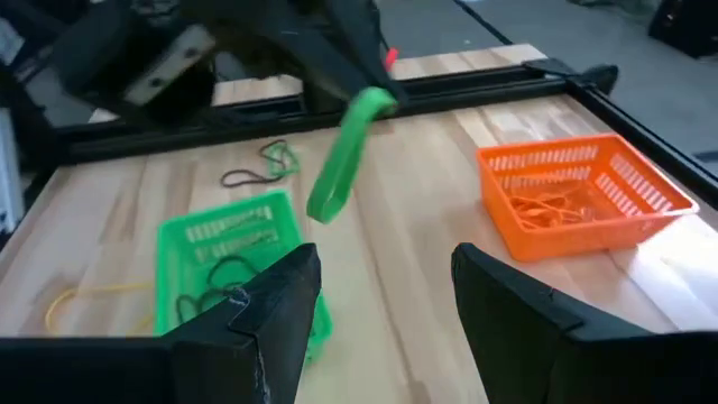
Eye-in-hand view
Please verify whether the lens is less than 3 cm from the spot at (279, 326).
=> No
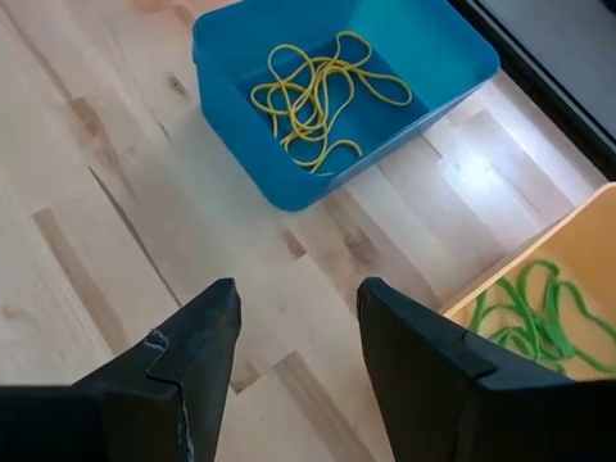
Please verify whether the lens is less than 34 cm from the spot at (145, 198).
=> Yes
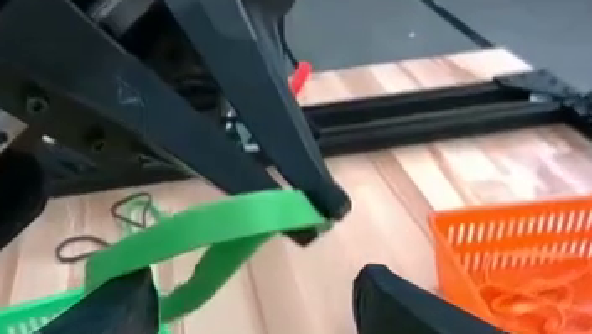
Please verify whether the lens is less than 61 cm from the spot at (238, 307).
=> Yes
